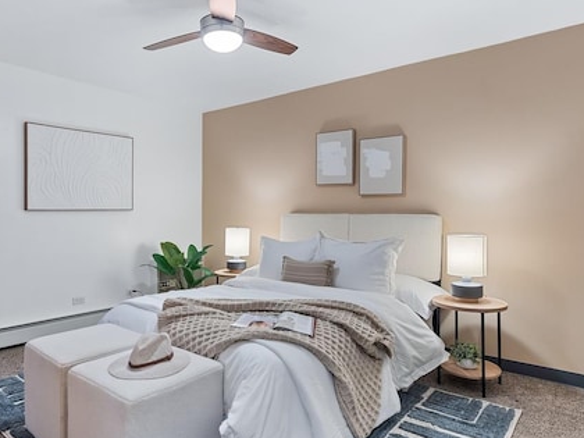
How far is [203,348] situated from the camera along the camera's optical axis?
2.18 m

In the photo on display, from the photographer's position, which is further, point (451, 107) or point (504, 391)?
point (451, 107)

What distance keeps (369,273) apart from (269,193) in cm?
194

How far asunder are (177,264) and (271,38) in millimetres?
2854

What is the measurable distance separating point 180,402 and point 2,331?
2815mm

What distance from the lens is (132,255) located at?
478cm

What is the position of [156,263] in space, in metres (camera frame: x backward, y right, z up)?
(-4.73, -1.54, -0.50)

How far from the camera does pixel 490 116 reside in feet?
11.3

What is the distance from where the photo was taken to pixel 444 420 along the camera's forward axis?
8.39 ft

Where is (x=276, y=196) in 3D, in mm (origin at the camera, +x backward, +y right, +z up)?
(-4811, -192, 255)

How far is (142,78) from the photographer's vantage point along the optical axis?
4191 mm

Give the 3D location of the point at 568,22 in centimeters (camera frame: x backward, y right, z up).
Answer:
(-304, 193, 138)

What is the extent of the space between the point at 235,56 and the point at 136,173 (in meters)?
1.97

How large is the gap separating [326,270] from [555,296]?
5.51 feet

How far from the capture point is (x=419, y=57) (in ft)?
12.1

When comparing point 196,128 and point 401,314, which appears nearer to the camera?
point 401,314

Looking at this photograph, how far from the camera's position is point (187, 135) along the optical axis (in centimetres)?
534

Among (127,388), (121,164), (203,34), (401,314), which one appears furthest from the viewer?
(121,164)

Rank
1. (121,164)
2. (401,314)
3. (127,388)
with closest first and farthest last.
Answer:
(127,388) → (401,314) → (121,164)

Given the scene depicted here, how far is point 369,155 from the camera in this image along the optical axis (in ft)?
13.4

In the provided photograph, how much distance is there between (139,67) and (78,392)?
298 cm

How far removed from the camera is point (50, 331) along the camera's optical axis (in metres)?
4.01

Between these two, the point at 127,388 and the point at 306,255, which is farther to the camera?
the point at 306,255
